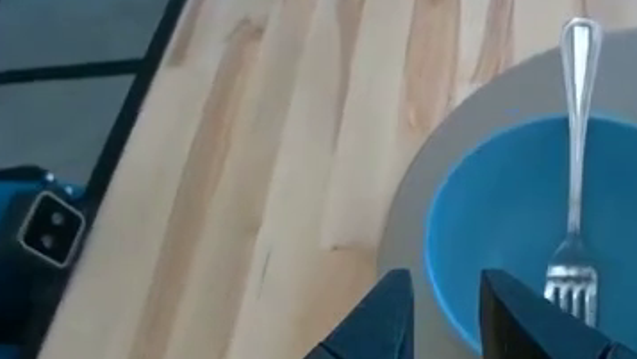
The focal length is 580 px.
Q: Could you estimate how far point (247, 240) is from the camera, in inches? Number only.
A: 16.5
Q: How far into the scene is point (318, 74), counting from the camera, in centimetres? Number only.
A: 49.1
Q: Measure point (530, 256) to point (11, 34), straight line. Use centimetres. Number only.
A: 246.1
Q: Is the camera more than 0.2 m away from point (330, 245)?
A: yep
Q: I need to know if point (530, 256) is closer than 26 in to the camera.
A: yep
